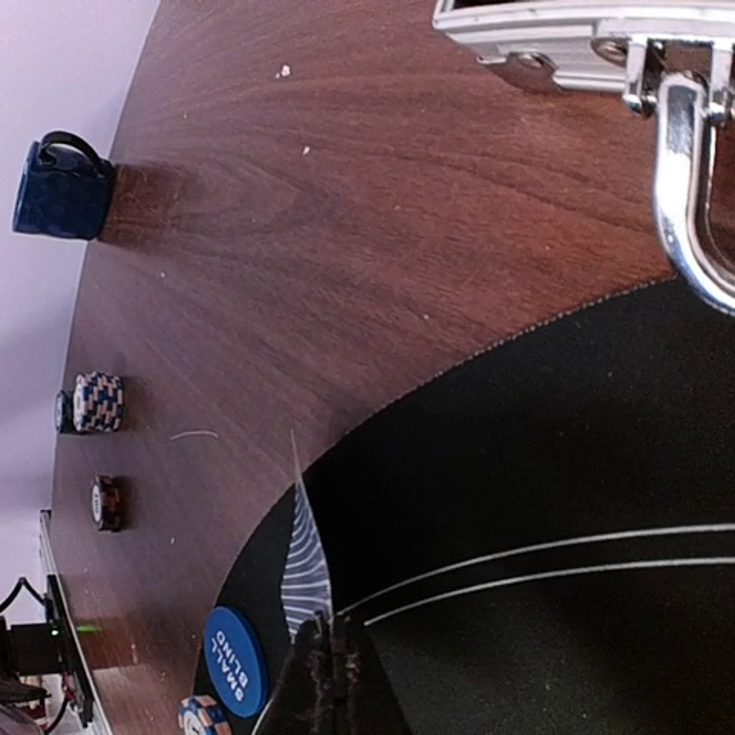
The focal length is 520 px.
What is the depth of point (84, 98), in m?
0.50
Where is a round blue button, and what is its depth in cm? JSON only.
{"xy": [231, 650], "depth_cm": 18.7}
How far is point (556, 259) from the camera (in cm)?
10.6
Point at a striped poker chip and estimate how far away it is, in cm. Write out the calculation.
Position in the image: (98, 394)
Endpoints: (99, 372), (99, 431)
Size in pixels = 431 - 372 = 59 px
Physical size: about 4.0 cm
Distance = focal length * physical size / size in pixels = 520 * 4.0 / 59 = 35.3 cm
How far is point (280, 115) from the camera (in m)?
0.21
